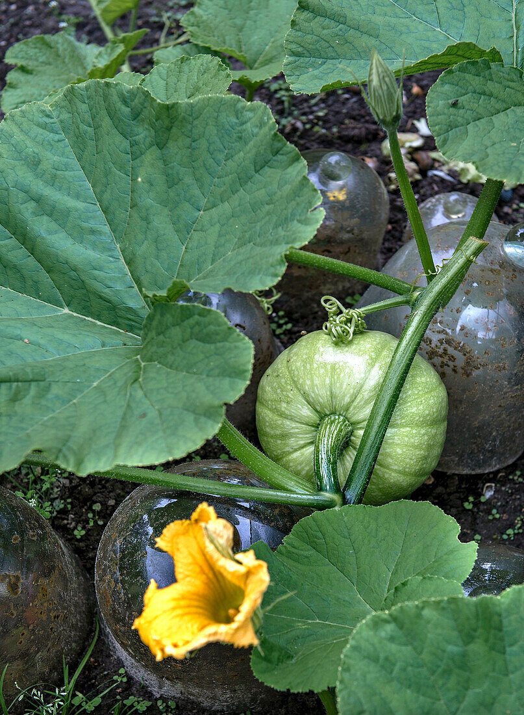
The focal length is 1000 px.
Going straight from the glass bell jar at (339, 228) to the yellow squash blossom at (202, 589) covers 73.6 cm.
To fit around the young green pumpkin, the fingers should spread 18.6 cm.
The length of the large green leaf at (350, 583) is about 22.5 cm.
